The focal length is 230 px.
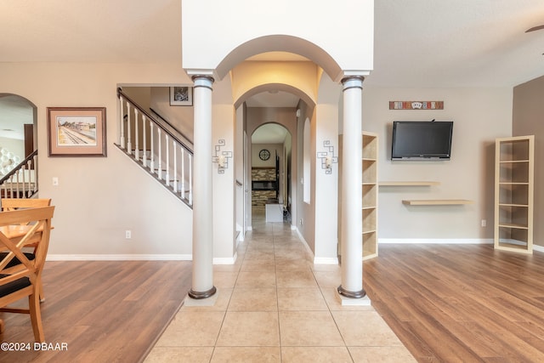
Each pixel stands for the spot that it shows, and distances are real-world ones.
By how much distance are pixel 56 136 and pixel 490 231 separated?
7.22m

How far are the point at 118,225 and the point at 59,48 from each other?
240 cm

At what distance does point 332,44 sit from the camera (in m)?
2.08

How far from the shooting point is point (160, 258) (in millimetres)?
3379

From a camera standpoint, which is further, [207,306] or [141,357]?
[207,306]

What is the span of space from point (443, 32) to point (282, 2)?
1.89 metres

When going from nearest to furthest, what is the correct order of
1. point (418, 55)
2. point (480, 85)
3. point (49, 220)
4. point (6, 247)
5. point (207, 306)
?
point (6, 247) < point (49, 220) < point (207, 306) < point (418, 55) < point (480, 85)

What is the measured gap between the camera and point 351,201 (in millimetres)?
2188

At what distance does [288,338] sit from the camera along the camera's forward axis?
171 cm

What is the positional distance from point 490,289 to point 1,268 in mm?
4176

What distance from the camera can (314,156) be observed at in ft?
10.9

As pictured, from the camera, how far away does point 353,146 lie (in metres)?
2.17

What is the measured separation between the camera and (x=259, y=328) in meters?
1.83

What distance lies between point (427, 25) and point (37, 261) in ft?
13.4

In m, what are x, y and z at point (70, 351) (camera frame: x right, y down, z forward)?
(-1.38, 1.17, 1.61)

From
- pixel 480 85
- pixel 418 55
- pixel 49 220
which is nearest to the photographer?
pixel 49 220

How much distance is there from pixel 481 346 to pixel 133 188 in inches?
159

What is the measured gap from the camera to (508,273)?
2.91 m

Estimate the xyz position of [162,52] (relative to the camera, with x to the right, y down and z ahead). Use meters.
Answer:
(-1.41, -1.67, 3.03)

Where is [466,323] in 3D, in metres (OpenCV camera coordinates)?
(1.58, 1.16, 1.91)

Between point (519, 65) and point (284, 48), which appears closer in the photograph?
point (284, 48)

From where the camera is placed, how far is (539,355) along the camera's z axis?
1.58 meters
